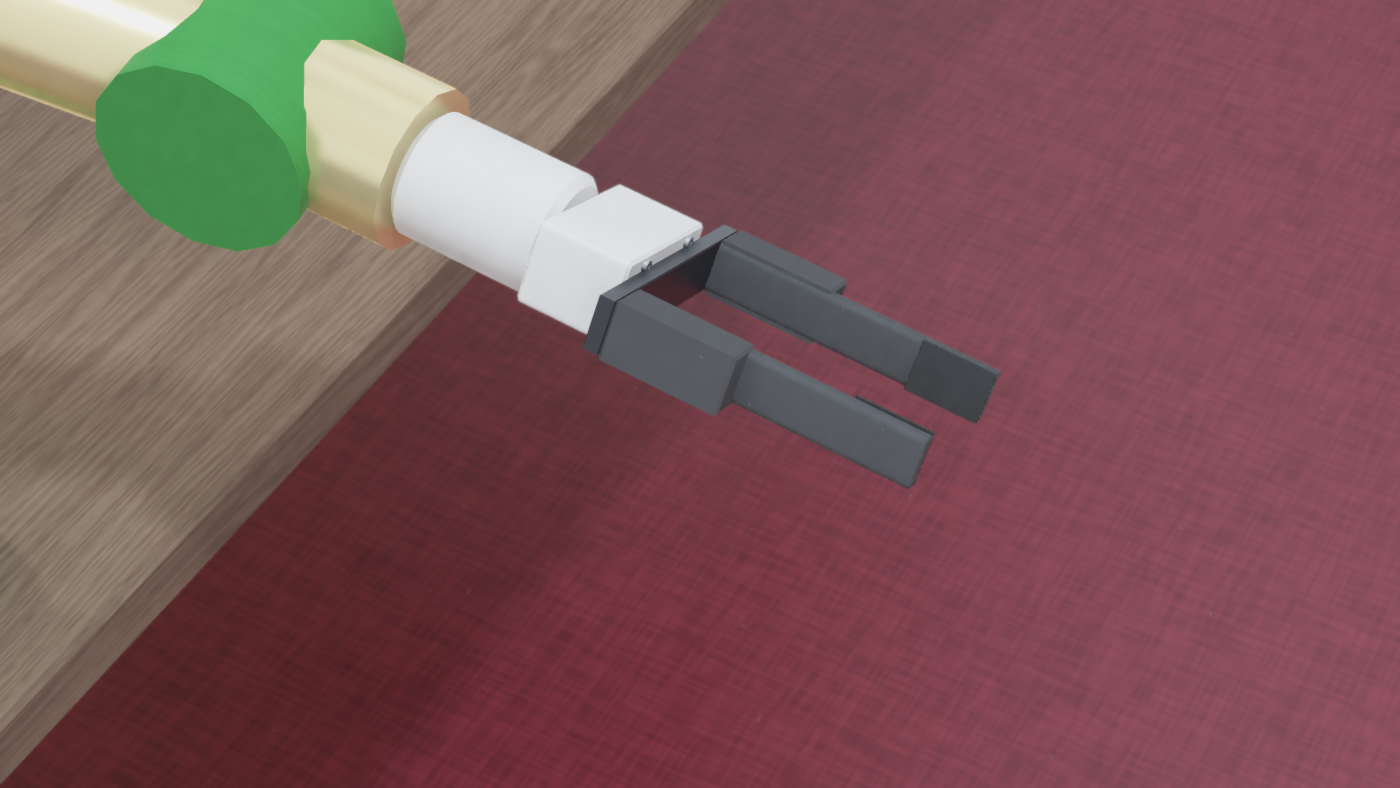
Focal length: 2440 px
(1) what depth is the surface at column 27, row 8 at
Use centimeters. Just the number.
Solution: 80.4
(2) what depth is the surface at column 718, row 210 at
Use centimeters. Just the number.
Solution: 226.6
(3) what depth is the surface at column 266, row 706 at
Use centimeters. Just the number.
Solution: 186.0
(4) what depth is the surface at column 149, row 621 at
Use centimeters. Just the number.
Solution: 107.6
